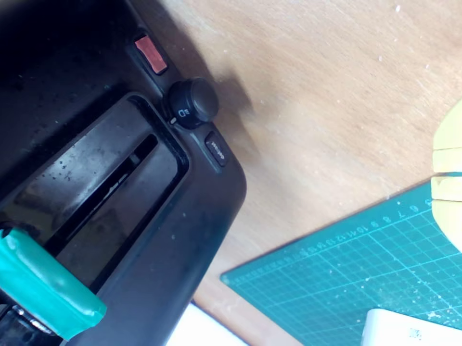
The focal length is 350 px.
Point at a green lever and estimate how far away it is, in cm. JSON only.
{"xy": [33, 283], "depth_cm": 15.8}
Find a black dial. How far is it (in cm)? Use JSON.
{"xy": [192, 102], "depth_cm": 25.8}
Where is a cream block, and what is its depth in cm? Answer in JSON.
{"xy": [417, 331], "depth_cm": 40.3}
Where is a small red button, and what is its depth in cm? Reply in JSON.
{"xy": [150, 54], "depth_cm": 26.1}
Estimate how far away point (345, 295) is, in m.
0.44
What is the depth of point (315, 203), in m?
0.37
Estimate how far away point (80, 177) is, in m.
0.20
